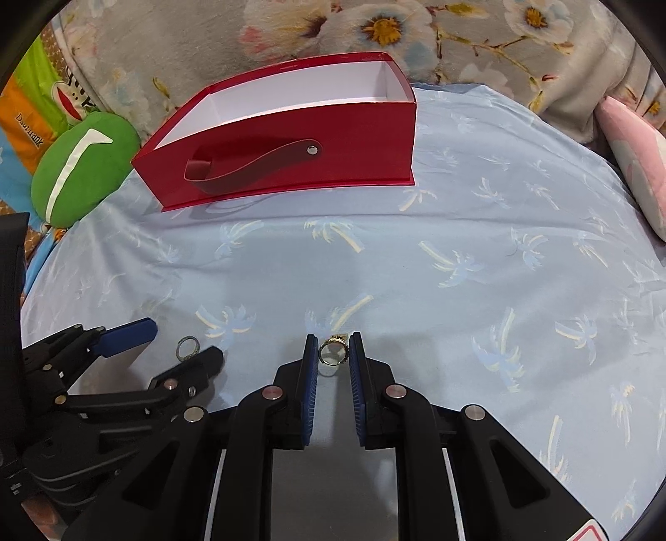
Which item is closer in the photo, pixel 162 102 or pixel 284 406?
pixel 284 406

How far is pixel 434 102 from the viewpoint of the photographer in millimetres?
337

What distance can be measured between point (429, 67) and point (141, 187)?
592 millimetres

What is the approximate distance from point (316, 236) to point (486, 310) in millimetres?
141

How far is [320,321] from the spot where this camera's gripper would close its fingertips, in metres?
0.035

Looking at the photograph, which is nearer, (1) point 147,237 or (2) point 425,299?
(2) point 425,299

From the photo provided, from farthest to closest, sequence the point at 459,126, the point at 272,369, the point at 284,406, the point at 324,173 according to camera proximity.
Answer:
the point at 459,126, the point at 324,173, the point at 272,369, the point at 284,406

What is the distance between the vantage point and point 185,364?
11.6 cm

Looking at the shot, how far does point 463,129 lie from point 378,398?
392mm

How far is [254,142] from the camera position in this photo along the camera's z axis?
0.212m

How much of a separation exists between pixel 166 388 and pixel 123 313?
0.158m

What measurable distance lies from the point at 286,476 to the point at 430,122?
1.435 ft

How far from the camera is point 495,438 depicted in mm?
51

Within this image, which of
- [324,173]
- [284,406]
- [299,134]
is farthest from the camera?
[324,173]

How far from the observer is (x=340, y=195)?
243mm

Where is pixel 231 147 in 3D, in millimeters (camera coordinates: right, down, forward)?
(-101, -130, 216)

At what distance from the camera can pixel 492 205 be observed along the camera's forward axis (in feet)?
0.706

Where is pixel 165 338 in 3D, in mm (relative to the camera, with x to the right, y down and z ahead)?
(-130, 45, 164)

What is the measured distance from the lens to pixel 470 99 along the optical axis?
1.093 ft

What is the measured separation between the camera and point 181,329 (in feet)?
0.550

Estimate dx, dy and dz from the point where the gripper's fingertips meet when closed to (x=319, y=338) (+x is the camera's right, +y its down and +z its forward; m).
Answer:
(-0.010, -0.001, 0.024)

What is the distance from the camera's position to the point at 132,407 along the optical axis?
6.9cm

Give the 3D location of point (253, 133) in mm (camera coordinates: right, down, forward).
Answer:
(-75, -135, 203)

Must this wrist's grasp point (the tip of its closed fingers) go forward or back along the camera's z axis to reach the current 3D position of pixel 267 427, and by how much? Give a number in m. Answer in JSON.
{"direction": "back", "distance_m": 0.065}

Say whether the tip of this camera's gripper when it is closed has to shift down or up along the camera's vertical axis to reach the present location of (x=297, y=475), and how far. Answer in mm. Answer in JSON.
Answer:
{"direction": "down", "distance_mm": 64}

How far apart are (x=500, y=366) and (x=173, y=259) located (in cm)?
28.2

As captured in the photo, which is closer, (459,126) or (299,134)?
(299,134)
